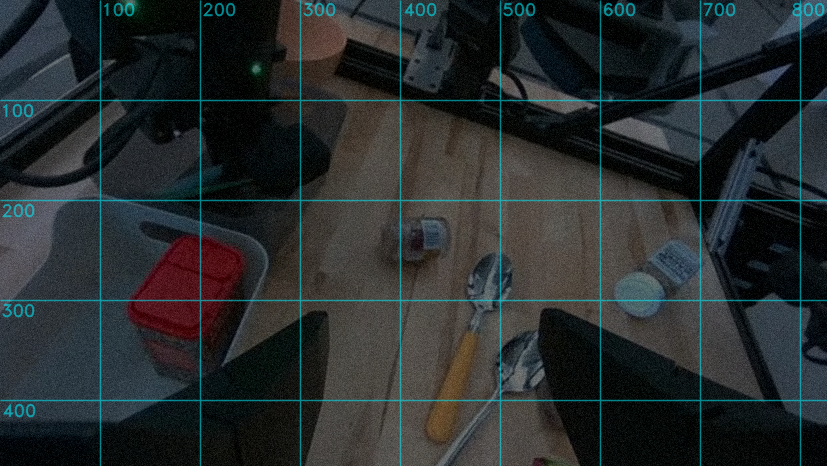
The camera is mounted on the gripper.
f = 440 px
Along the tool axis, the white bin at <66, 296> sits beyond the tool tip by 18 centimeters.
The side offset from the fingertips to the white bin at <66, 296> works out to 24 centimeters to the left.
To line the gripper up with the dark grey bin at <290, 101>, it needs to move 12 centimeters to the left.
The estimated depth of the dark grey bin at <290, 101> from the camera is 45 centimeters.
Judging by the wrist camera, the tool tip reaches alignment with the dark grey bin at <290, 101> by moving up.
